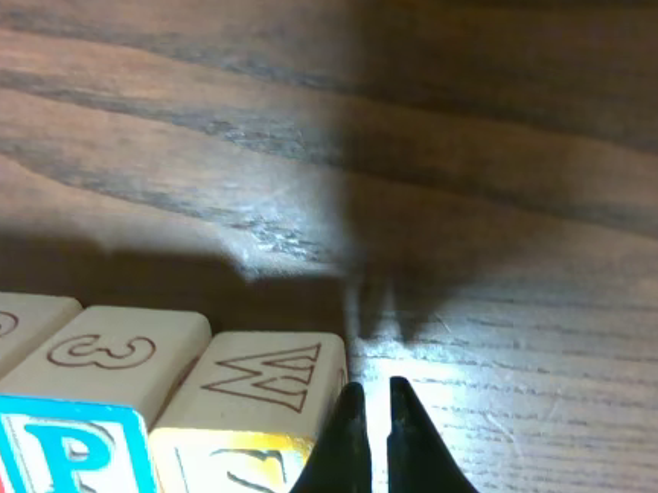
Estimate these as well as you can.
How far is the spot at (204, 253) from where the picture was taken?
~10.5 cm.

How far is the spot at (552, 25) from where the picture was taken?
~7.7 cm.

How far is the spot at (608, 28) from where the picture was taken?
~7.6 cm.

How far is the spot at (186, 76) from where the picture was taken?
~9.1 cm.

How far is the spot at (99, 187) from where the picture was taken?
~10.3 cm.

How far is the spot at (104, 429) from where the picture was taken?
~8.8 cm.

